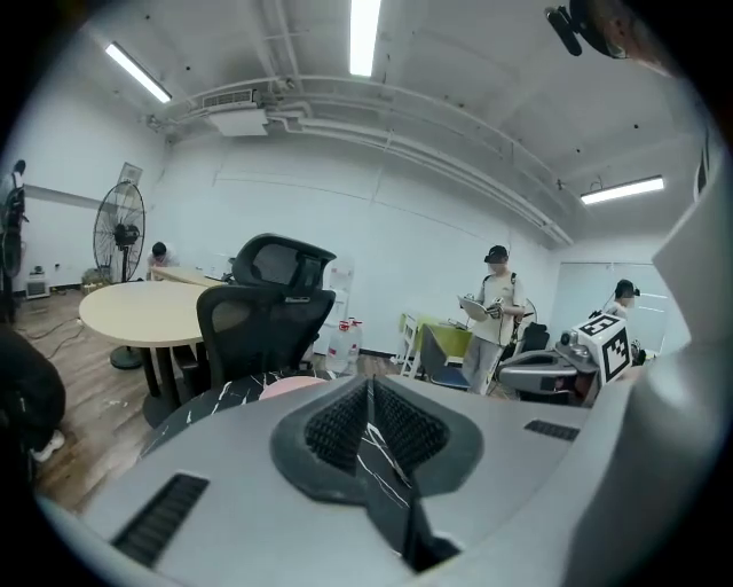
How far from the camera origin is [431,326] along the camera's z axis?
1.804 m

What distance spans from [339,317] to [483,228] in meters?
2.620

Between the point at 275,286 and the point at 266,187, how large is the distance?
8.137 feet

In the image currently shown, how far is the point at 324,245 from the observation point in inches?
86.35

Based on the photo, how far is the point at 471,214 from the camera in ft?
7.737

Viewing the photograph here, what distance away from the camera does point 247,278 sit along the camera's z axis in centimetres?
41.0

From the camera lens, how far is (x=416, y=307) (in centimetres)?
239.1

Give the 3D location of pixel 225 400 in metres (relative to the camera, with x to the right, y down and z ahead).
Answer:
(-0.362, 0.276, 0.324)

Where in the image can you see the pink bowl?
(291, 385)

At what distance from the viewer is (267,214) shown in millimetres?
2088

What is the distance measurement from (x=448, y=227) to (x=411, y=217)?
590 mm

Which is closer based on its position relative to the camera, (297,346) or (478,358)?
(297,346)

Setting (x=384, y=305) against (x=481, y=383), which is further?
(x=384, y=305)

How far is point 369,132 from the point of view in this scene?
5.183 ft

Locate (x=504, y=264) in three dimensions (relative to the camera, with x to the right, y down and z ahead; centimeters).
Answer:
(131.6, -27.5, 138.9)

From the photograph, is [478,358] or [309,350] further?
[309,350]

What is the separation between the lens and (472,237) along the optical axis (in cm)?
239.1

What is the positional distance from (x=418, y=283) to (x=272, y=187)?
250.9 cm
